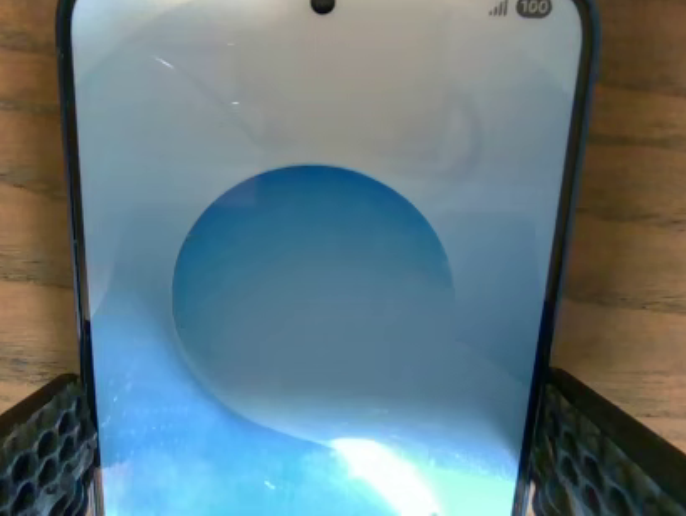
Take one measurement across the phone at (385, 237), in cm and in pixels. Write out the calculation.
True size ≈ 7.2 cm
Edges: (72, 237), (566, 237)
Apparent size = 566 - 72 = 494 px
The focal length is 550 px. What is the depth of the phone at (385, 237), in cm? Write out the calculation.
Distance from the camera = focal length × true size / apparent size = 550 × 7.2 / 494 = 8.0 cm
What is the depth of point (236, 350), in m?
0.084
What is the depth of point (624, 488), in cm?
6.4
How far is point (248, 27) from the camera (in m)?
0.072
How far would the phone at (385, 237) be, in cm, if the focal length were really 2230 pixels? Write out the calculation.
Distance from the camera = focal length × true size / apparent size = 2230 × 7.2 / 494 = 32.5 cm
